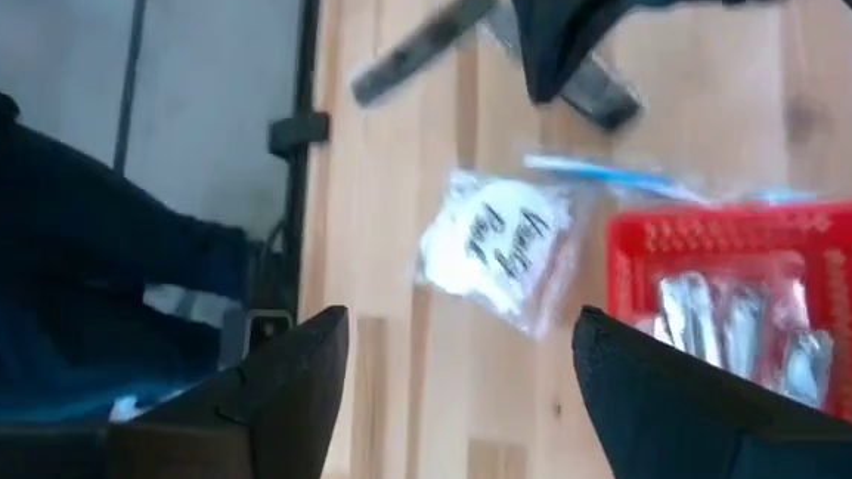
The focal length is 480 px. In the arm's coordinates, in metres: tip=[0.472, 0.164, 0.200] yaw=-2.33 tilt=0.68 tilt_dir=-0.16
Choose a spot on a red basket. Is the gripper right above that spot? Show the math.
Red basket: at (836, 232)
Going straight down, the gripper lands at: (570, 332)
Gap right in the image ≈ 0.124 m
Gap up in the image ≈ 0.045 m
Image right, in the arm's axes = (cos(yaw), sin(yaw)) = (cos(-2.33), sin(-2.33)) = (-0.688, -0.725)
Image up, in the arm's axes = (-sin(yaw), cos(yaw)) = (0.725, -0.688)
Move = gap right × image right + gap up × image up = 0.124 × (-0.688, -0.725) + 0.045 × (0.725, -0.688) = (-0.053, -0.121) m
New position = tip + move = (0.472, 0.164) + (-0.053, -0.121) = (0.419, 0.043) m
Distance to move = √((-0.053)² + (-0.121)²) = 0.132 m
Lined up (within 0.02 m)? 0.132 ≥ 0.02, so no
